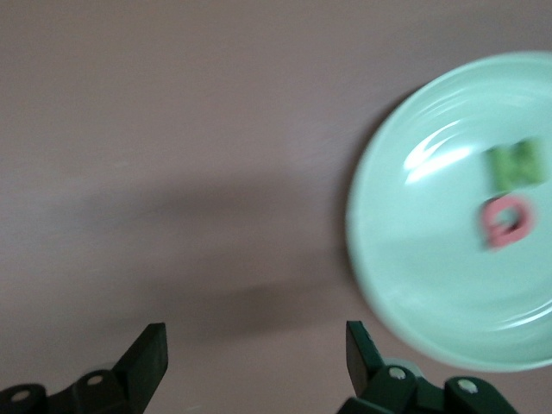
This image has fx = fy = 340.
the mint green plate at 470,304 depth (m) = 0.23
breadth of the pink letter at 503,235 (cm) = 3
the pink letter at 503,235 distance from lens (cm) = 22
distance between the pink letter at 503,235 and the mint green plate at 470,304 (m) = 0.05
